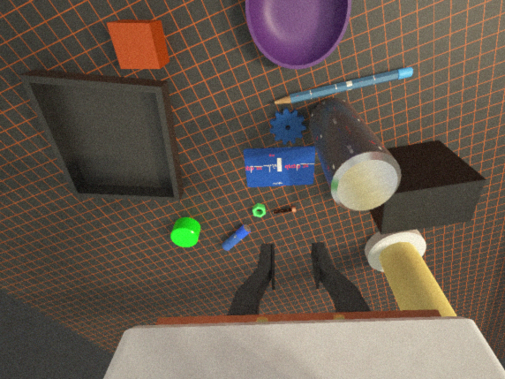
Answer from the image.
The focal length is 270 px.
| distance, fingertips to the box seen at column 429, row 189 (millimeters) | 169 |
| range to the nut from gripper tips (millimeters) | 203 |
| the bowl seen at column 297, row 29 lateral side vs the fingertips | right |
